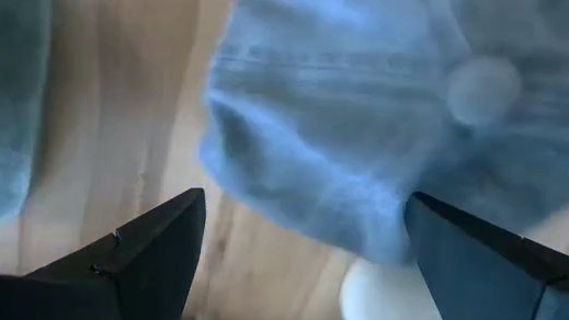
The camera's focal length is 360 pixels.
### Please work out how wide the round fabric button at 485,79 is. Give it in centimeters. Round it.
2 centimeters

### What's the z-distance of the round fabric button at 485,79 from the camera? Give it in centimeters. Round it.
10 centimeters

